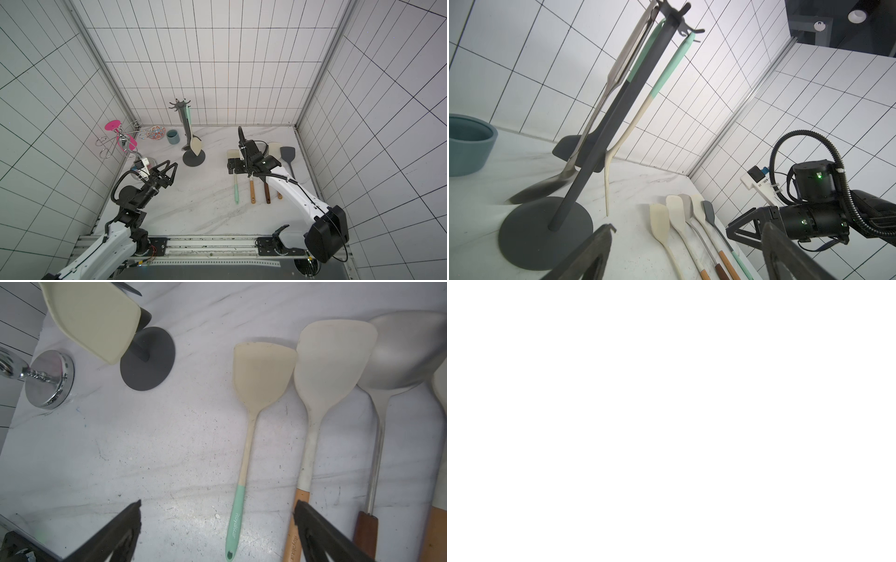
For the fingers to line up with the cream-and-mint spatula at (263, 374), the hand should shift 0.072 m right.
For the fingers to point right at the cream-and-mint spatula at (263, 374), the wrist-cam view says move up.
